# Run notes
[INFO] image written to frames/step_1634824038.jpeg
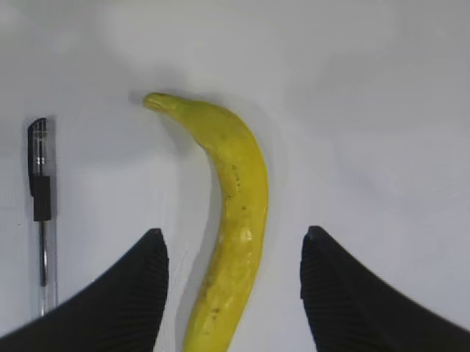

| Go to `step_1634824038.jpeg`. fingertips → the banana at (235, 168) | 12 centimetres |
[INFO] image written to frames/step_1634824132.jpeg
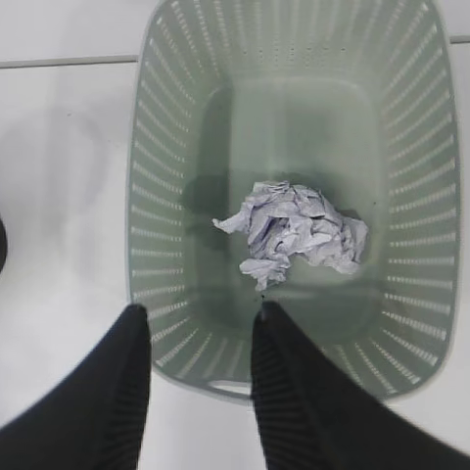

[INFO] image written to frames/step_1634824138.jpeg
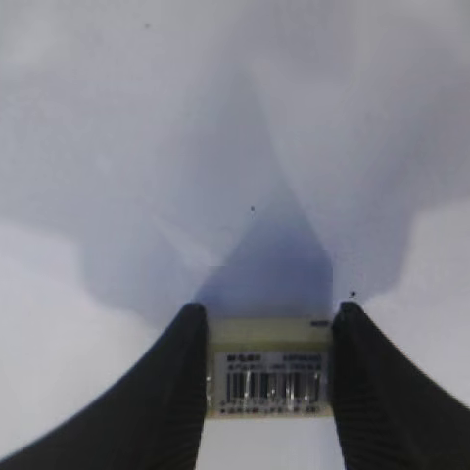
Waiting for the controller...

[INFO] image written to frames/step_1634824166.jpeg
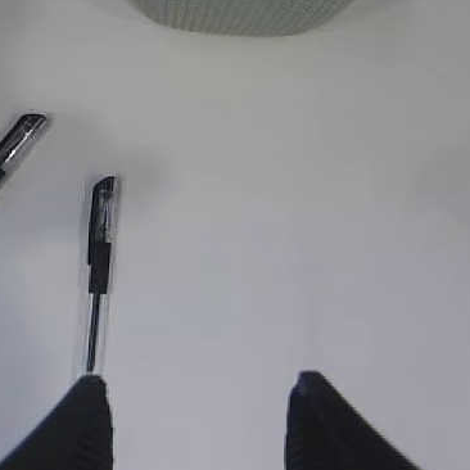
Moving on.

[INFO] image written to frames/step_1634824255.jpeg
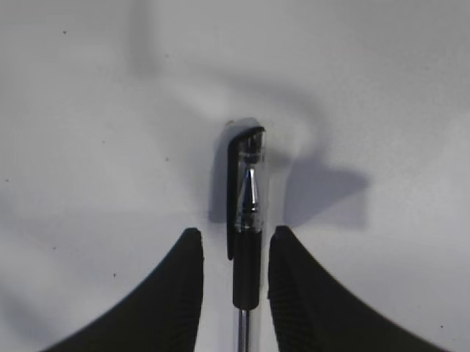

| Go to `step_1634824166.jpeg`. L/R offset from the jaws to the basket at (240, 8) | right: 3 centimetres |
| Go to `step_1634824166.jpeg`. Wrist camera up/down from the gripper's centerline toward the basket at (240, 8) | up |
